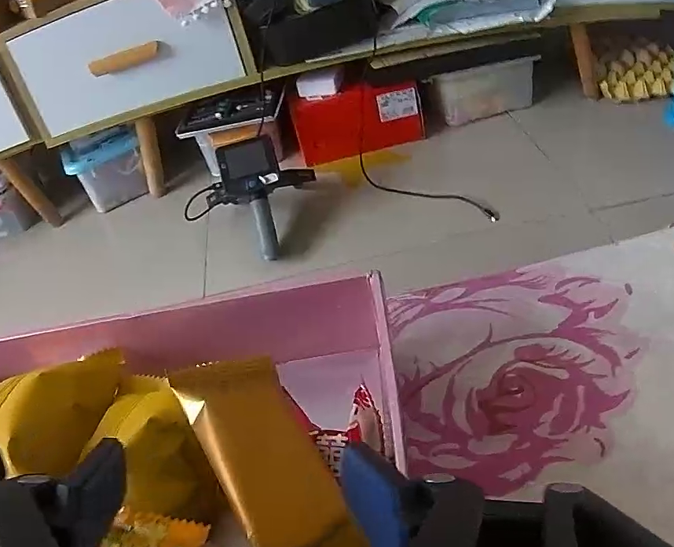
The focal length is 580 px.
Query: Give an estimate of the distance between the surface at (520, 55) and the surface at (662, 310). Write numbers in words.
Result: eighty-five centimetres
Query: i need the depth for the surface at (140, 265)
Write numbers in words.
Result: ninety-two centimetres
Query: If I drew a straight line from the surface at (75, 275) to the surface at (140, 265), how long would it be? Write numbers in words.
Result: thirteen centimetres
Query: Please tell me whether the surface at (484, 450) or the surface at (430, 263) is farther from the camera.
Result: the surface at (430, 263)
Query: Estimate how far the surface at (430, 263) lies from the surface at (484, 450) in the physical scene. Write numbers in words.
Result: sixty centimetres
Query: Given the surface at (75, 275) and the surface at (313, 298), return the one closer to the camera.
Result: the surface at (313, 298)
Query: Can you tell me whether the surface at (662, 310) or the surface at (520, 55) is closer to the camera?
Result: the surface at (662, 310)
